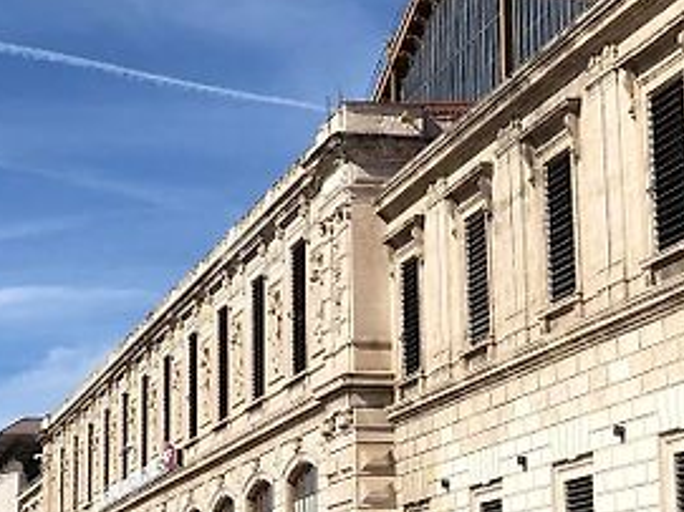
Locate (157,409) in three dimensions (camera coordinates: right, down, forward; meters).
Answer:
(-6.15, 5.15, 58.23)

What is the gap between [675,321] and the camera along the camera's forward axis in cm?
2513

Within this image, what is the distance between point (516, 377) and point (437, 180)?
20.2 feet

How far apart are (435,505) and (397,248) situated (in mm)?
6252

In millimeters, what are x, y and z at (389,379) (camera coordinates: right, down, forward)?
(1031, 2657, 37341)

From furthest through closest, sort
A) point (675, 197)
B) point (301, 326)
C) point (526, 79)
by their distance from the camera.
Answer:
point (301, 326)
point (526, 79)
point (675, 197)

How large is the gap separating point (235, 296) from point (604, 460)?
2249 centimetres

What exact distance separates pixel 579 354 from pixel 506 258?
3.89m

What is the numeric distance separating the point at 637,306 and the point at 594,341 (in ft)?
6.16

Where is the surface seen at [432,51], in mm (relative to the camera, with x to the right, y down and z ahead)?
(3620, -8107, 69692)

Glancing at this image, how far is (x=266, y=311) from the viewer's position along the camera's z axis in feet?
147

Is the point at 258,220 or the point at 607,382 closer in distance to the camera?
the point at 607,382

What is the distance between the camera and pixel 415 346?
3692cm

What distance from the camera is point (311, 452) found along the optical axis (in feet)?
130

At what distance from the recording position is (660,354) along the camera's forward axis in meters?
25.5

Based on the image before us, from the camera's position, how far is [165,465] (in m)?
54.1

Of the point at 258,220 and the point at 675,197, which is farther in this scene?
the point at 258,220

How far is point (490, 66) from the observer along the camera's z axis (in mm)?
62708

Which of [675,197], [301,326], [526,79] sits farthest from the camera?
[301,326]

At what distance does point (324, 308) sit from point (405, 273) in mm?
2834

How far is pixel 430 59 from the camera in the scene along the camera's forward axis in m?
69.7

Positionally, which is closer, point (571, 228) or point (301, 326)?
point (571, 228)

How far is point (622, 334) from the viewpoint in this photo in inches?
1052
